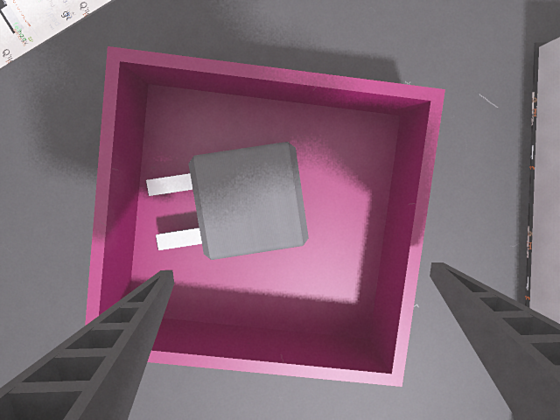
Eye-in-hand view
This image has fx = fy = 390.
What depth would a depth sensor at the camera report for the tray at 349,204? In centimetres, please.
16.7

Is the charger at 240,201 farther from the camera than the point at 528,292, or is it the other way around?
point at 528,292

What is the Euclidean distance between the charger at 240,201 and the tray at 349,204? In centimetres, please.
4.9

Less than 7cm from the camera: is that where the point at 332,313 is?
no

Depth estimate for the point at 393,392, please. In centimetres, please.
17.7

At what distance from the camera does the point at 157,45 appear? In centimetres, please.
16.2

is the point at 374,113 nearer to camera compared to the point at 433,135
no

